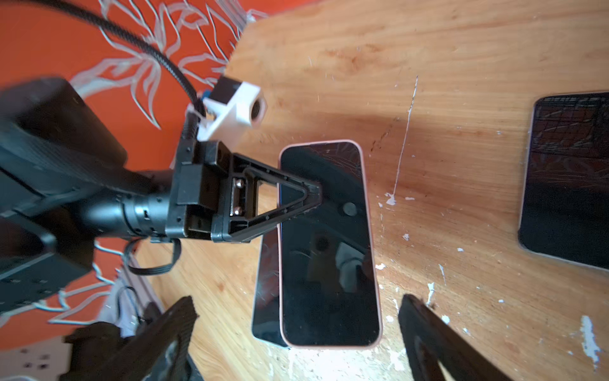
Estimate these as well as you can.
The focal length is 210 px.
Query: Please compute the straight-line distance between the spot at pixel (x=449, y=233) and the spot at pixel (x=351, y=261).
[A] 6.3 centimetres
[B] 13.4 centimetres
Result: B
Query: Which one is more distant from the lens: the spot at pixel (x=351, y=261) or the spot at pixel (x=492, y=202)?
[A] the spot at pixel (x=351, y=261)
[B] the spot at pixel (x=492, y=202)
Result: B
Query: Which is at less depth: the spot at pixel (x=535, y=264) or the spot at pixel (x=454, y=190)?
[A] the spot at pixel (x=535, y=264)
[B] the spot at pixel (x=454, y=190)
Result: A
